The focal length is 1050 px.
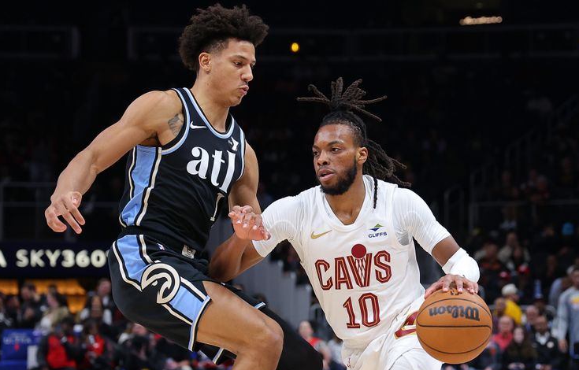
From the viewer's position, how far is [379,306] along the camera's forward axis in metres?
6.38

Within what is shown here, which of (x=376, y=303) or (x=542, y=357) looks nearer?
(x=376, y=303)

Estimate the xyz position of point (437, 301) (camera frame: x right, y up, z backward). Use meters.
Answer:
(0.82, -0.64, -5.81)

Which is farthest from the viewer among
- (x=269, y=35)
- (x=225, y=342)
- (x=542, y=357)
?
(x=269, y=35)

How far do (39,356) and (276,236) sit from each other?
28.2ft

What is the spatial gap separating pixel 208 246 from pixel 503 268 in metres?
5.36

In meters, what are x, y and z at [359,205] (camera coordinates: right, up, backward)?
(0.43, -0.13, -6.49)

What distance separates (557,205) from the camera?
17.4 meters

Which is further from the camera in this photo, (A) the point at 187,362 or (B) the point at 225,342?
(A) the point at 187,362

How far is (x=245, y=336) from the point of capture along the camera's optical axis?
5.49 meters

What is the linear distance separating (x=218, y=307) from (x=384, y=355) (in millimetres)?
1276

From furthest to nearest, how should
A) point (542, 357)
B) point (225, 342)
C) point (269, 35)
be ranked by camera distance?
point (269, 35) → point (542, 357) → point (225, 342)

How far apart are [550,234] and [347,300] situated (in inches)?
444

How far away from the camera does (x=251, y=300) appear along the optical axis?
19.3 ft

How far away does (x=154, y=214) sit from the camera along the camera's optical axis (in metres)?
5.75

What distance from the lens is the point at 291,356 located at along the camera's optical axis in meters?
5.78

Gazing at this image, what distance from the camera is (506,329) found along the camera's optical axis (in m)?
14.1

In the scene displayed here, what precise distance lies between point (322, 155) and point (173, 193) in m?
1.03

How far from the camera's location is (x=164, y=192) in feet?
18.9

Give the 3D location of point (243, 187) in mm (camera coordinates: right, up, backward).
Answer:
(-277, -16, -6265)

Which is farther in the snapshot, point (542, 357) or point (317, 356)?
point (542, 357)

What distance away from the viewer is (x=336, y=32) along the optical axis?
78.6ft

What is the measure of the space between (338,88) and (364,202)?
806mm
